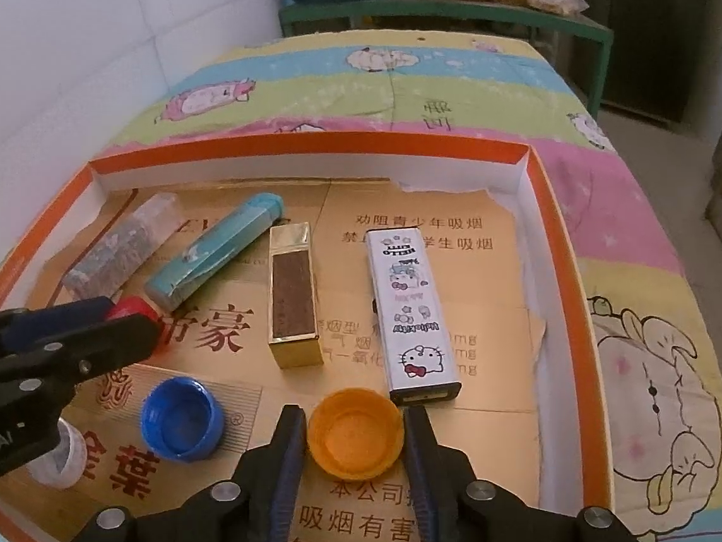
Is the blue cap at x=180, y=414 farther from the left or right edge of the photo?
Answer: Right.
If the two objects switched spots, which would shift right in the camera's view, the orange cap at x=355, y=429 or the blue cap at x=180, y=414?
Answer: The blue cap.
